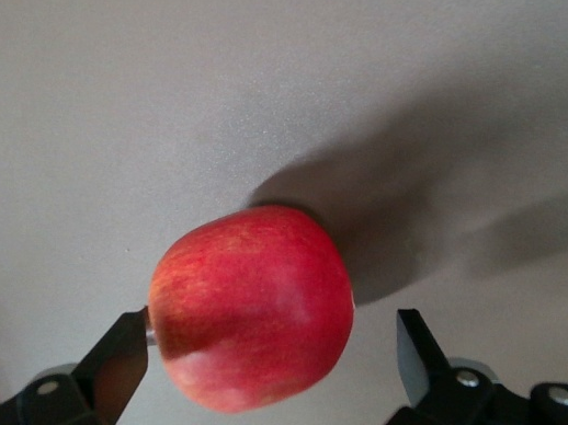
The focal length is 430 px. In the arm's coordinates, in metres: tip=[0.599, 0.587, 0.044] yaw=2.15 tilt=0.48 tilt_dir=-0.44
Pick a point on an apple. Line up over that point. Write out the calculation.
Apple: pixel (251, 309)
Spot straight below the gripper: (271, 318)
Gap right in the picture ≈ 0.003 m
Gap up in the picture ≈ 0.021 m
Picture right, in the arm's axes = (cos(yaw), sin(yaw)) = (cos(2.15), sin(2.15)) = (-0.547, 0.837)
Picture up, in the arm's axes = (-sin(yaw), cos(yaw)) = (-0.837, -0.547)
Move = gap right × picture right + gap up × picture up = 0.003 × (-0.547, 0.837) + 0.021 × (-0.837, -0.547) = (-0.019, -0.009) m
Target = tip + move = (0.599, 0.587) + (-0.019, -0.009) = (0.580, 0.578) m
Length of the move = √((-0.019)² + (-0.009)²) = 0.021 m
Lined up before the move (within 0.02 m)? 0.021 ≥ 0.02, so no
